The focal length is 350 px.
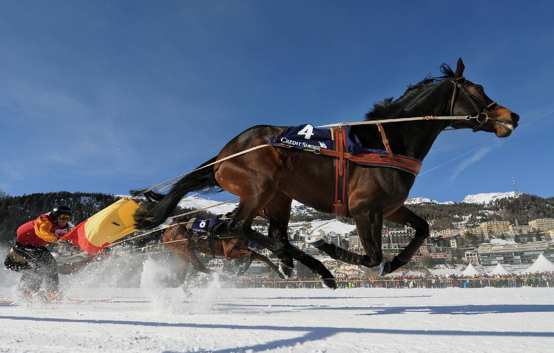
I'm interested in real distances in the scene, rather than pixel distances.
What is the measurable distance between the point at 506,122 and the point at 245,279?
98.6ft

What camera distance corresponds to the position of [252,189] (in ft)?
13.2

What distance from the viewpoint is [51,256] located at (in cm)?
736

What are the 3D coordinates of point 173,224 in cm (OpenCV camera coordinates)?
(-276, 129, 915)

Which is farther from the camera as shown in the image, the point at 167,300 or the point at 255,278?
the point at 255,278

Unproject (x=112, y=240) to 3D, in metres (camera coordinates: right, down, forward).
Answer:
(-2.63, 1.02, 5.47)

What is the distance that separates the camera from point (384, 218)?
4.55 m

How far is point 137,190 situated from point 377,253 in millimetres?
3891

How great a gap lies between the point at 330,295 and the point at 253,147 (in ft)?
28.0

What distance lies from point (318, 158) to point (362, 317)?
199 cm

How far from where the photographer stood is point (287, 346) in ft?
7.22

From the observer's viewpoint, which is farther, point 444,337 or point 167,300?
point 167,300

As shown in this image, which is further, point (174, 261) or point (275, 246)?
point (174, 261)

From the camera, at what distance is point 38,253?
23.5ft

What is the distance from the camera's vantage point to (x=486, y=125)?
4.40 m

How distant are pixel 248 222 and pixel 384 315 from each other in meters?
2.16

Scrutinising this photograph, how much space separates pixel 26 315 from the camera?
443 centimetres

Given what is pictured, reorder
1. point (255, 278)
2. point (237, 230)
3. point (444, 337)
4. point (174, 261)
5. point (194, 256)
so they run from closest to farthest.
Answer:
point (444, 337) → point (237, 230) → point (194, 256) → point (174, 261) → point (255, 278)

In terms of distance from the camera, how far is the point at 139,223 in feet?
17.2

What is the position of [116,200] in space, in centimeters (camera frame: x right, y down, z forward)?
(-271, 41, 579)

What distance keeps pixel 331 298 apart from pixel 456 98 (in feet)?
23.2

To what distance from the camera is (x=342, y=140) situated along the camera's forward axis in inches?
162

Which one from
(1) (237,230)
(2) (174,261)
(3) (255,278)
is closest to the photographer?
(1) (237,230)
